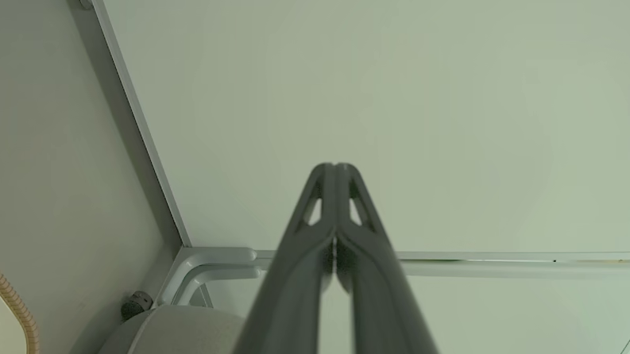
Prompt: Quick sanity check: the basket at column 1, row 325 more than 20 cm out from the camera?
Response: Yes

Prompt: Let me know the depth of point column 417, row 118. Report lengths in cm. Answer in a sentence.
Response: The depth is 69.1 cm.

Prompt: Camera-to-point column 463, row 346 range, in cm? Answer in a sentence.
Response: I'd say 108.4 cm.

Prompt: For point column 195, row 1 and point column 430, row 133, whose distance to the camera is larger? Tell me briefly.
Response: Point column 430, row 133.

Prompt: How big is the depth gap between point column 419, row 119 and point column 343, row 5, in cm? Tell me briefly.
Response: 10.7 cm behind.

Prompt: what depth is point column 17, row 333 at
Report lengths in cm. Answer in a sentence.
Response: Its depth is about 42.0 cm.

